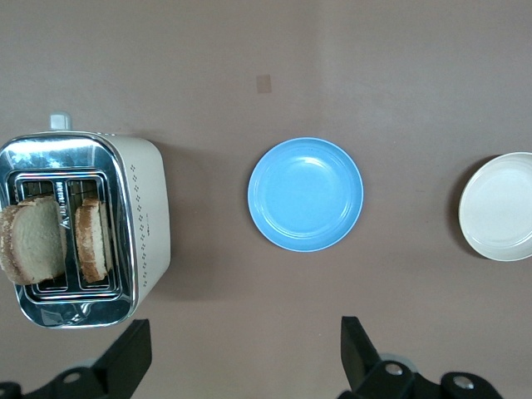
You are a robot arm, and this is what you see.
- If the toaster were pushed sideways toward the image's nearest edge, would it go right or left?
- left
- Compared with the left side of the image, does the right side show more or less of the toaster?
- less
